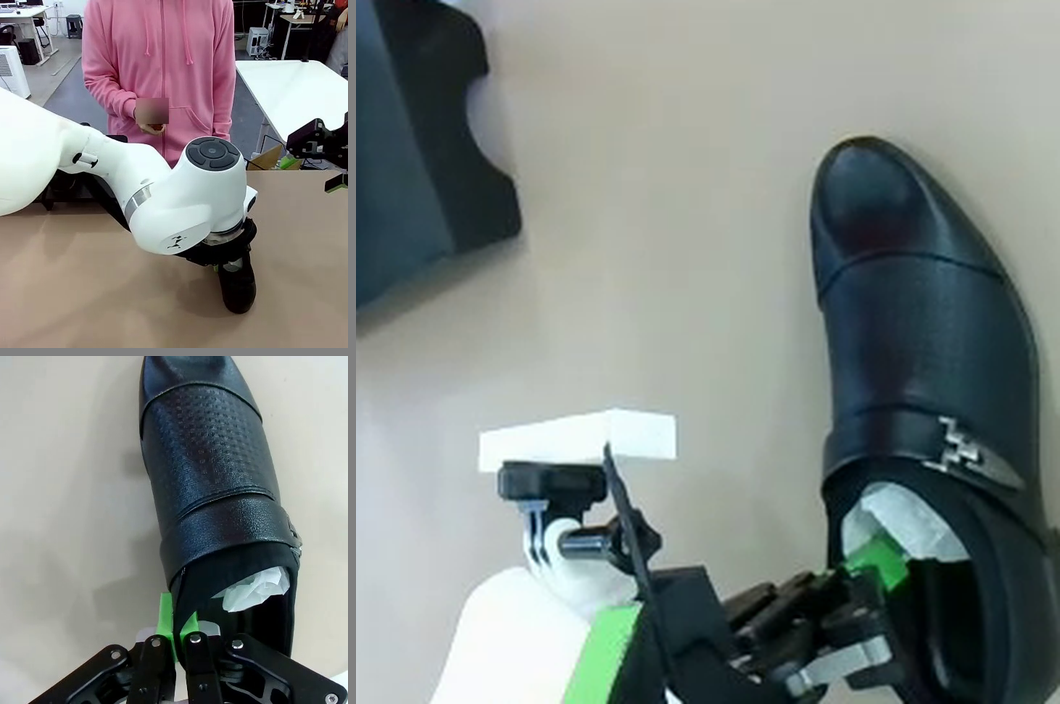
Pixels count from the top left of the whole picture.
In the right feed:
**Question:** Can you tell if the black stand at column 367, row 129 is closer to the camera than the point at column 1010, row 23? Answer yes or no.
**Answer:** no

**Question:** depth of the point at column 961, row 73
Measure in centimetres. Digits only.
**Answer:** 42.4

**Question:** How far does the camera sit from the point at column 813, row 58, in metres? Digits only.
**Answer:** 0.472

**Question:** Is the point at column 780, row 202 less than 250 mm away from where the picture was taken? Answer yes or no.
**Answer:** no

